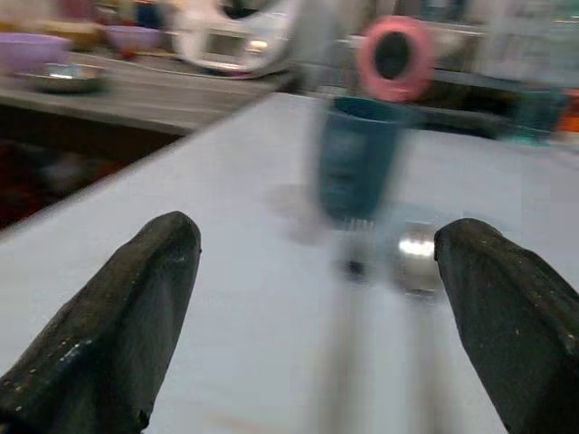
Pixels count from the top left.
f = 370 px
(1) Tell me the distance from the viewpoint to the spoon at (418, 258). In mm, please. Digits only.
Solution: 245
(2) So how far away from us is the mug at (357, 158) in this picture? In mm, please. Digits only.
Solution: 248
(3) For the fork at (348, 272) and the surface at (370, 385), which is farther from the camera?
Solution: fork at (348, 272)
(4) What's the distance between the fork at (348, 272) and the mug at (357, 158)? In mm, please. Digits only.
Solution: 76
